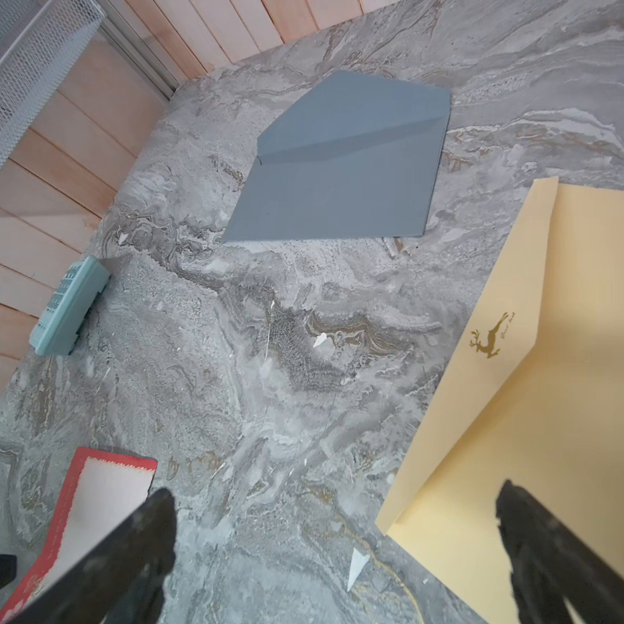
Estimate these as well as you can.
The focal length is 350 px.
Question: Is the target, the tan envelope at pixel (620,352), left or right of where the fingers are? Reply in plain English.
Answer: Right.

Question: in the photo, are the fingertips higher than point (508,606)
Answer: Yes.

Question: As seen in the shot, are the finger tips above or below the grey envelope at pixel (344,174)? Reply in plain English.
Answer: The finger tips appear below the grey envelope at pixel (344,174) in the shot.

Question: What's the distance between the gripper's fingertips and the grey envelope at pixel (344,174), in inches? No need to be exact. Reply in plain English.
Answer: Approximately 11 inches.

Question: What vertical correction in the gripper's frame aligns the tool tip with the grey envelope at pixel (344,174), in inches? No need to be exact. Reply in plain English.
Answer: The gripper should go 2 inches up.

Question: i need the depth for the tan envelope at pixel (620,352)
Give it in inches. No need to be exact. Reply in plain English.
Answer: Roughly 7 inches.

